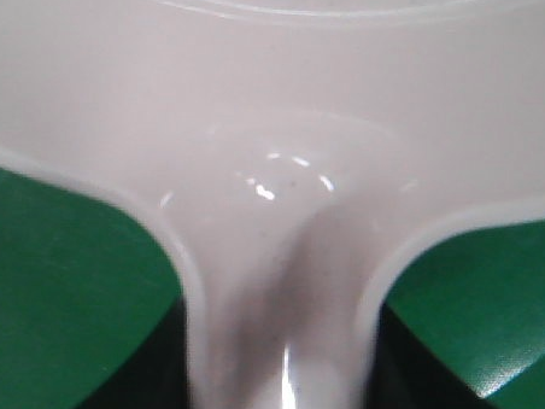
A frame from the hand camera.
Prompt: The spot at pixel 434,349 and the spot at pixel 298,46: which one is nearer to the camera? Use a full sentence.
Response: Of the two, the spot at pixel 434,349 and the spot at pixel 298,46, the one nearest the camera is the spot at pixel 298,46.

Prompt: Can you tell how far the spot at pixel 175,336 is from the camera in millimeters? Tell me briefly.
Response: The depth of the spot at pixel 175,336 is 96 millimetres.

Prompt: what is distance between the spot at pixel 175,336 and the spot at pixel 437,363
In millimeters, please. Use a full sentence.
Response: The distance of the spot at pixel 175,336 from the spot at pixel 437,363 is about 41 millimetres.

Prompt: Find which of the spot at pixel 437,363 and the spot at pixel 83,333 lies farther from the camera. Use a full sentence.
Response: Between the spot at pixel 437,363 and the spot at pixel 83,333, the more distant from the lens is the spot at pixel 83,333.

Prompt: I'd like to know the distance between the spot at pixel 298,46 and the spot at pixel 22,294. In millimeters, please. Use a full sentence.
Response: As the crow flies, the spot at pixel 298,46 to the spot at pixel 22,294 is 136 millimetres.

